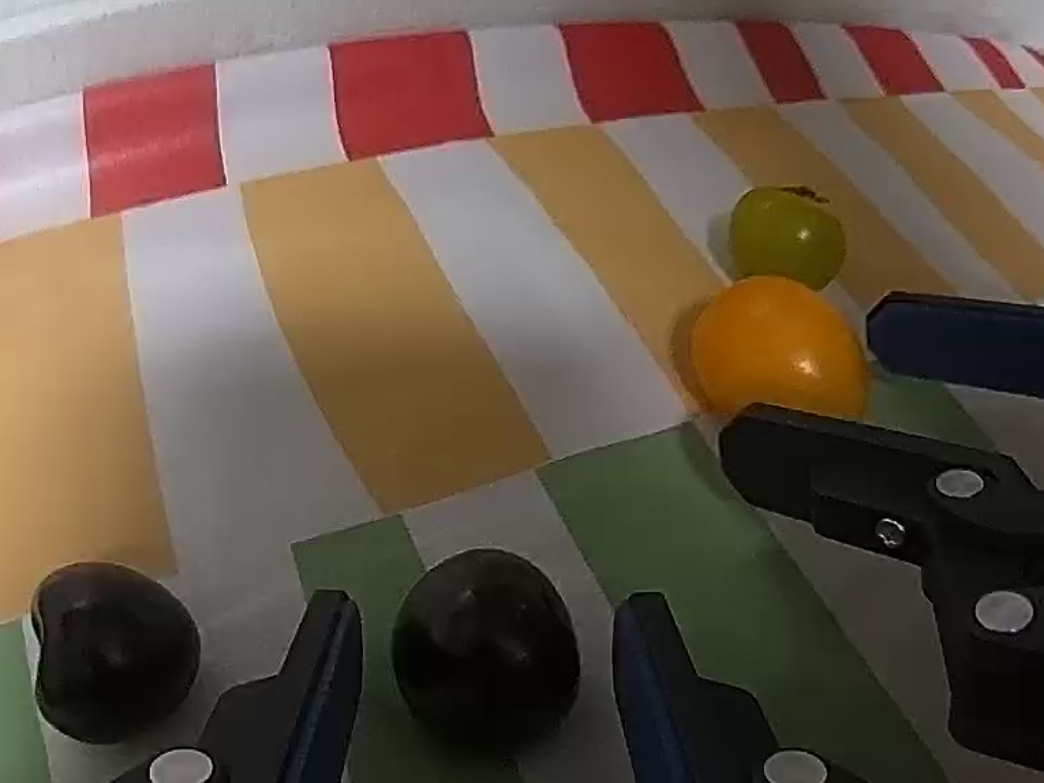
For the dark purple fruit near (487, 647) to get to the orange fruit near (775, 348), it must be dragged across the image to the right.
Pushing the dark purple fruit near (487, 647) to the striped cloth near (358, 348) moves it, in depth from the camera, farther
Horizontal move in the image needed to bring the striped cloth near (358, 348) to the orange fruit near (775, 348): right.
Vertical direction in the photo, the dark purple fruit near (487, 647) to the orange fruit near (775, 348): up.
